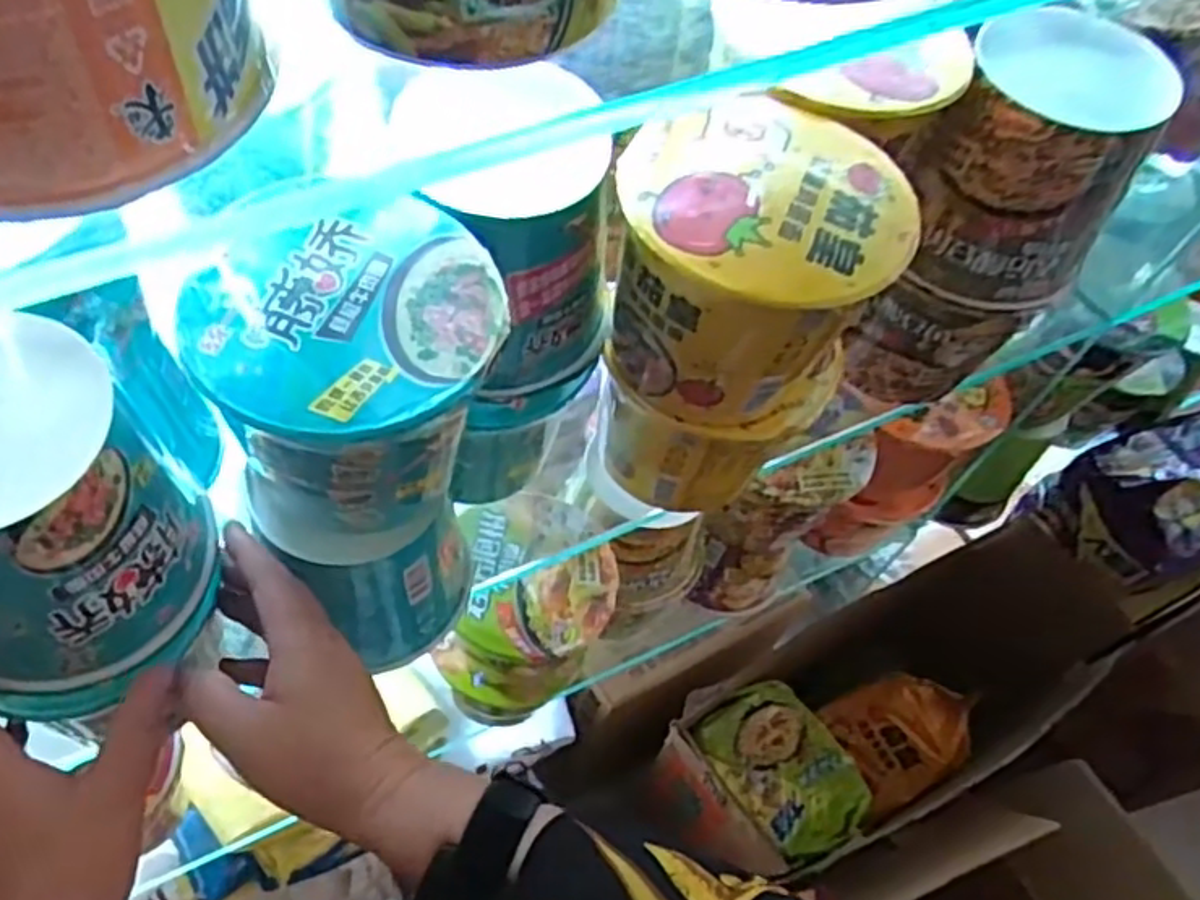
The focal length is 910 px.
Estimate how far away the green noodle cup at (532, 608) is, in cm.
71.5
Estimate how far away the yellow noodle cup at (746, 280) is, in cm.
45.3
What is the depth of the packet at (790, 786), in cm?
93.1
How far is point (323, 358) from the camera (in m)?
0.363
